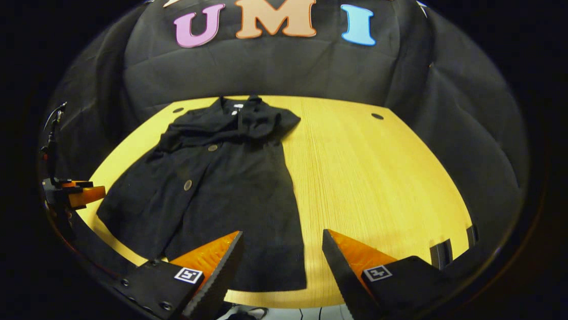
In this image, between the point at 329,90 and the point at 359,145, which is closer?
the point at 359,145

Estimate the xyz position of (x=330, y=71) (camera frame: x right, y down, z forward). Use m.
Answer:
(0.226, -0.488, 0.687)

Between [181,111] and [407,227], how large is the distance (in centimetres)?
84.4

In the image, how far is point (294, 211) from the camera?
0.741 feet

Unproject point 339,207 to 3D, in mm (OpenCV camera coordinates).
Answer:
(85, 80, 236)

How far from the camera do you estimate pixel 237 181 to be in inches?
10.46

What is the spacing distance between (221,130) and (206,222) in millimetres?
228

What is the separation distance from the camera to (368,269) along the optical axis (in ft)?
0.21

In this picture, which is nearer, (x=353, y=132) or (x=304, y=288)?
(x=304, y=288)

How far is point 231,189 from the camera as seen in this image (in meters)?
0.25

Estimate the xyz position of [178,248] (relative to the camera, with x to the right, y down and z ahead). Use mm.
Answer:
(-142, 129, 159)

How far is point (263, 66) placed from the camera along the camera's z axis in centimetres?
68.8

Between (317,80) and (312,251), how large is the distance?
80.5 centimetres

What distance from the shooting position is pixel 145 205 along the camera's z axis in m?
0.20

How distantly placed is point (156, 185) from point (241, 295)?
0.25 meters

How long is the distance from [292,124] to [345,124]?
17.3 cm

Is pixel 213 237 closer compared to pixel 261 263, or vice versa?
pixel 261 263

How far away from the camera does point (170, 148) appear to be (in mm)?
326

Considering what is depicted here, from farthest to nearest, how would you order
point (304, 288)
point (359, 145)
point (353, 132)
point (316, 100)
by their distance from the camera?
point (316, 100) → point (353, 132) → point (359, 145) → point (304, 288)

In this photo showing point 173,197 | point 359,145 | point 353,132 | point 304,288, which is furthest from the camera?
point 353,132

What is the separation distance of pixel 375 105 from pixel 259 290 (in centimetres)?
98.1

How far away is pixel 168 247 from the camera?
0.16 m

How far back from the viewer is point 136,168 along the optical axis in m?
0.27
